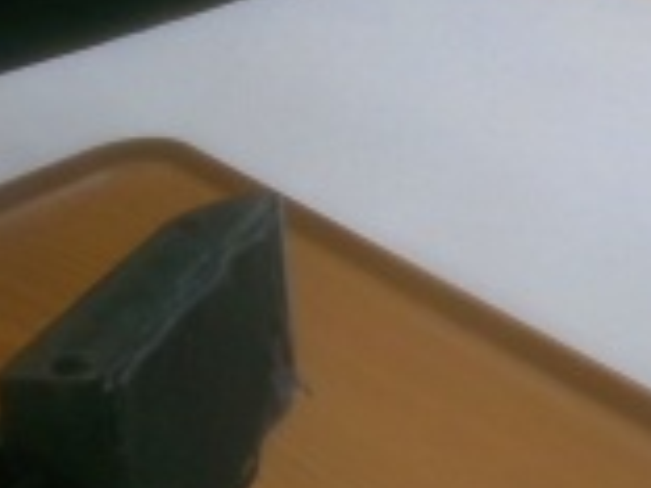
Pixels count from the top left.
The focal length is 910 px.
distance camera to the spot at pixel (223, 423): 8.5 centimetres
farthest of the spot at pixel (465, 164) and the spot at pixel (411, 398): the spot at pixel (465, 164)
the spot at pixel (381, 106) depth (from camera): 47.6 centimetres
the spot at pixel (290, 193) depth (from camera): 41.9 centimetres
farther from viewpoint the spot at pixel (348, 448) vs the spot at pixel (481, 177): the spot at pixel (481, 177)
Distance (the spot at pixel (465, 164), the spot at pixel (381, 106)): 7.8 centimetres
